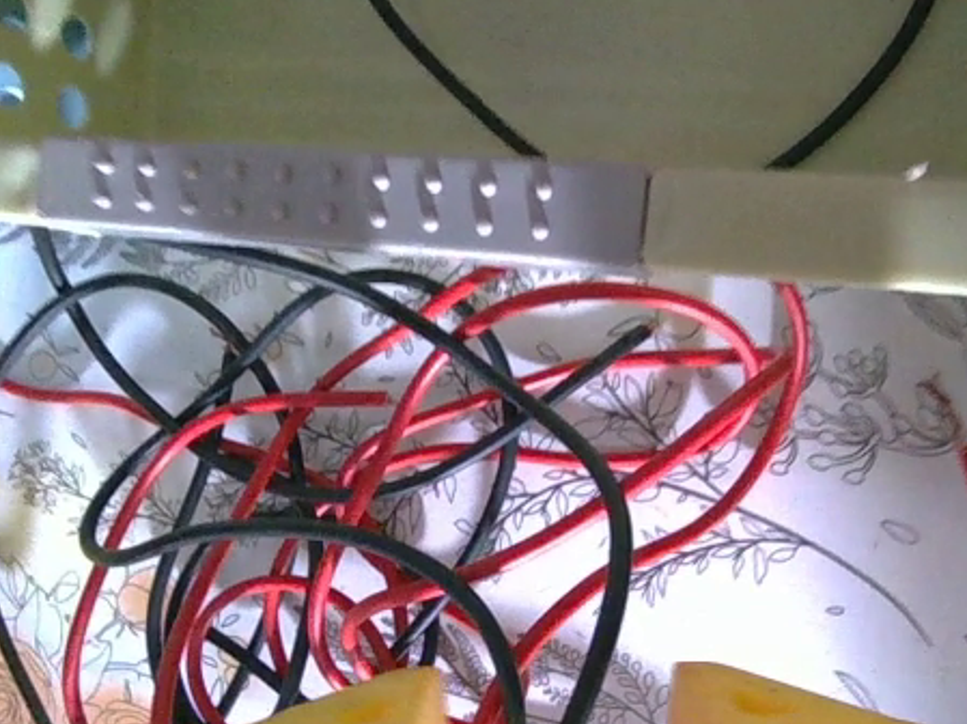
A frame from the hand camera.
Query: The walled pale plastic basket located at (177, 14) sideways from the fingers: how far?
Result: 8.6 centimeters to the left
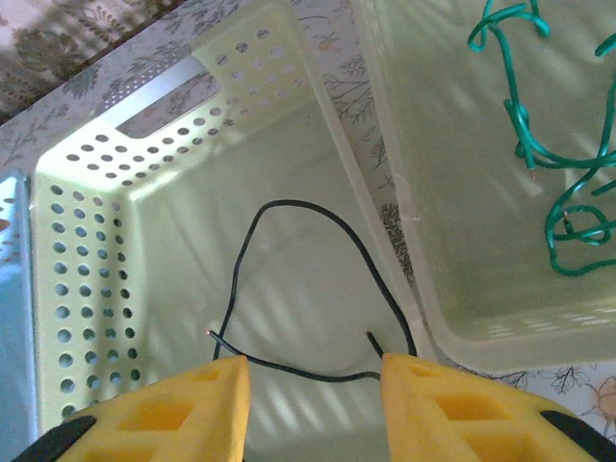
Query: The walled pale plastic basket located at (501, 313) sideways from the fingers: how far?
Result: 9.9 centimeters to the right
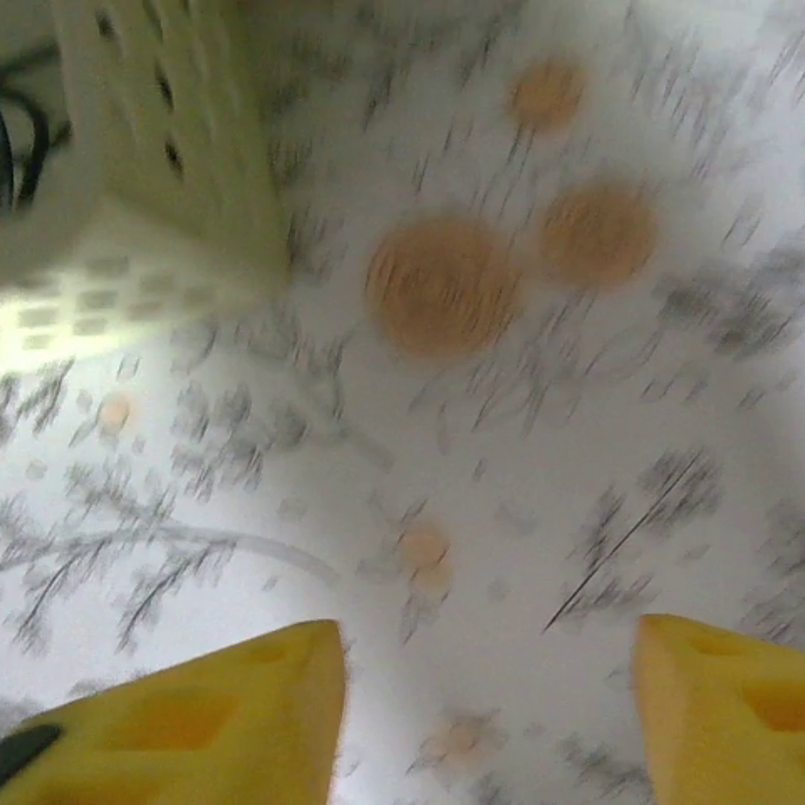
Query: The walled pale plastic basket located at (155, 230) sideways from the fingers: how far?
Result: 5.5 centimeters to the left
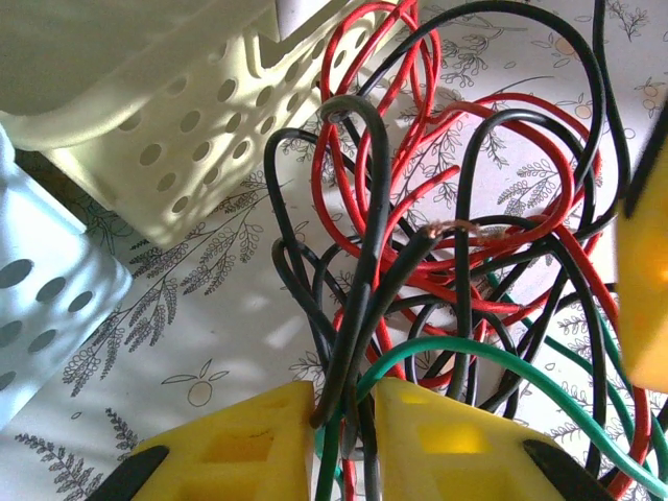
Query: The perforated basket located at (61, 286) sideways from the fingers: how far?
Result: 7.8 centimeters to the left
